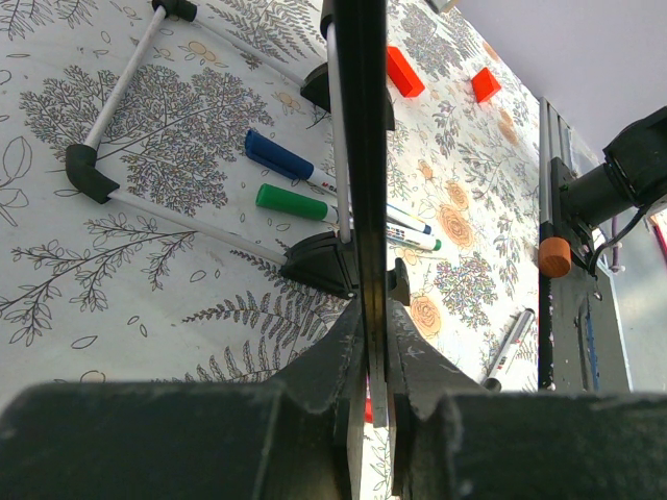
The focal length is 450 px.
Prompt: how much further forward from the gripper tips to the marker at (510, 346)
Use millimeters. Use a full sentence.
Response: The approach-axis offset between the TCP and the marker at (510, 346) is 75 millimeters.

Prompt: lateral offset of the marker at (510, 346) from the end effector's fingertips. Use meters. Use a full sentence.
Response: The left-right offset of the marker at (510, 346) with respect to the end effector is 0.095 meters to the right.

